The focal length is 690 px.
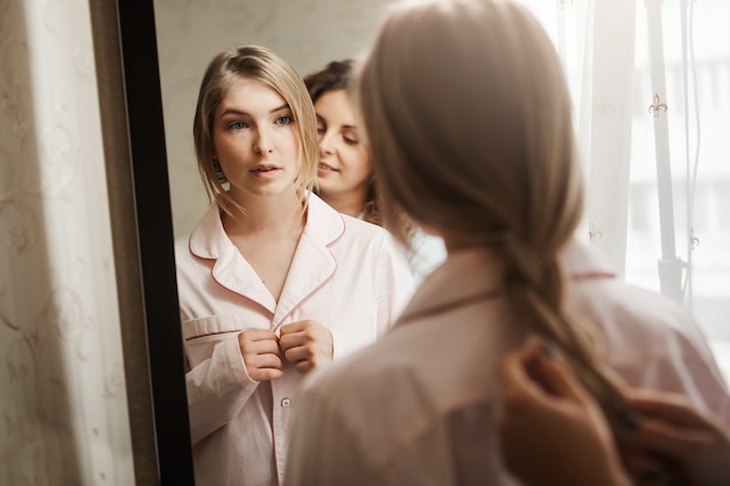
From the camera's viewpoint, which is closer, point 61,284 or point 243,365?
point 243,365

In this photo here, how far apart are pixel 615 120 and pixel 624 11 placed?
192mm

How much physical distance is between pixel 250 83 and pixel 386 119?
579 millimetres

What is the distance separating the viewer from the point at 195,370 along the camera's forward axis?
1232mm

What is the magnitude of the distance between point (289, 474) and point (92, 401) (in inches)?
34.9

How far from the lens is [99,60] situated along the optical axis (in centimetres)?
132

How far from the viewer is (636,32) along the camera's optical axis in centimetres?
123

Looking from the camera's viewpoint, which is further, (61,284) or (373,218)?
(61,284)

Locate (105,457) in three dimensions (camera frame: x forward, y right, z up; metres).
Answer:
(1.40, -0.52, -0.43)

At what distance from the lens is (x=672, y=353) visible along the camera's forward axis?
26.0 inches

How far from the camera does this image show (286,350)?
3.83ft

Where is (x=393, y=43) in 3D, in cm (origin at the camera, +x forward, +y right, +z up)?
(67, 3, 19)

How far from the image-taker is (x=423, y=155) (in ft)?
2.08

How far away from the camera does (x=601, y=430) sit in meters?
0.54

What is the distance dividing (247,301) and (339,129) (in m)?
0.33

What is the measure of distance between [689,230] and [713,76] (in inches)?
10.6

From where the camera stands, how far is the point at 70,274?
4.54 ft

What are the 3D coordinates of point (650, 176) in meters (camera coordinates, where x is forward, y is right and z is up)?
(1.24, 0.51, 0.12)

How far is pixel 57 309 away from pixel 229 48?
2.08 feet

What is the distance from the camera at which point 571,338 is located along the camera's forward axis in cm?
58
